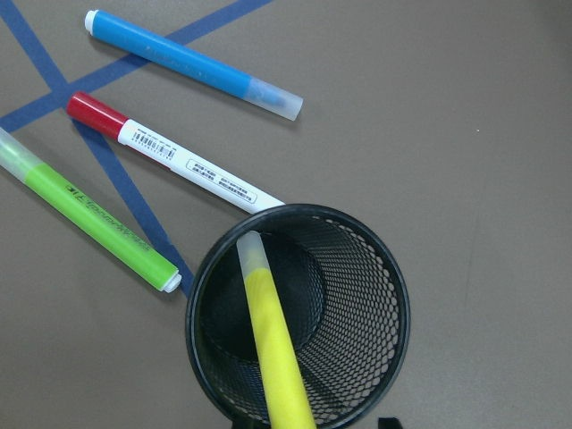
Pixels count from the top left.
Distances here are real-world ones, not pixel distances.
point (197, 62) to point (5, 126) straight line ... 4 inches
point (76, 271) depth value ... 9 inches
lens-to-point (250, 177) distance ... 10 inches
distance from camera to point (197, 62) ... 10 inches
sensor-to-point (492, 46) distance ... 12 inches
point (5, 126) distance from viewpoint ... 9 inches
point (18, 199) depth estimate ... 9 inches
